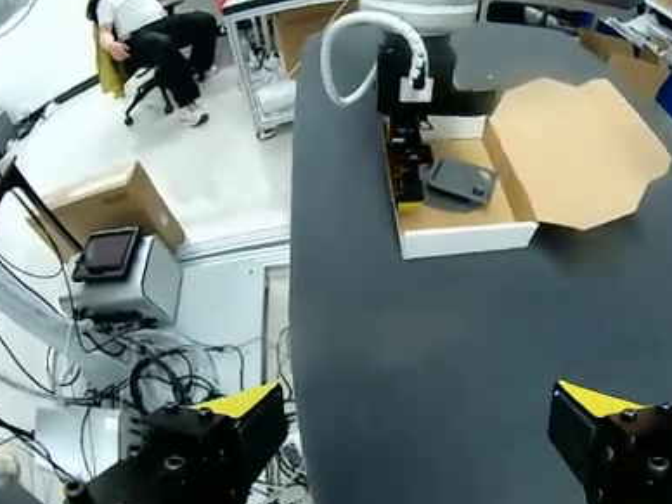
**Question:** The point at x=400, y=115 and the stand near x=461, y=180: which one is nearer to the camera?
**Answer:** point at x=400, y=115

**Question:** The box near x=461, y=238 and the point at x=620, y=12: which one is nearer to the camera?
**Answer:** box near x=461, y=238

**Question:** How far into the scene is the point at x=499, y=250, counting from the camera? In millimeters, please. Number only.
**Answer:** 361

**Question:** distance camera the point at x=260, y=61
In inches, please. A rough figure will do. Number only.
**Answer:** 84

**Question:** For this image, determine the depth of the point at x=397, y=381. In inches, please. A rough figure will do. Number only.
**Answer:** 12

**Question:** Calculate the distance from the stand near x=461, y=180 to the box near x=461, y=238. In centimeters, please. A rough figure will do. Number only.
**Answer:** 9

